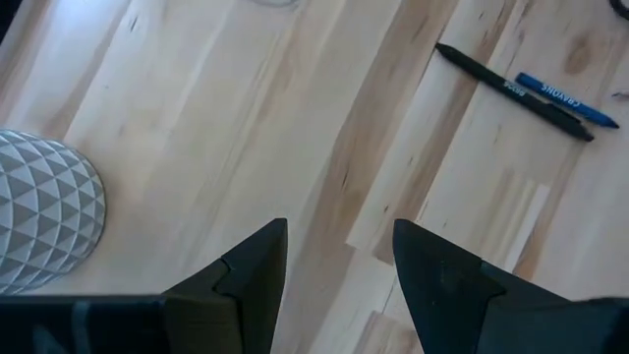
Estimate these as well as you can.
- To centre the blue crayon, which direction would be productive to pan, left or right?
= right
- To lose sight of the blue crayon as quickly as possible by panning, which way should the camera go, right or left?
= left
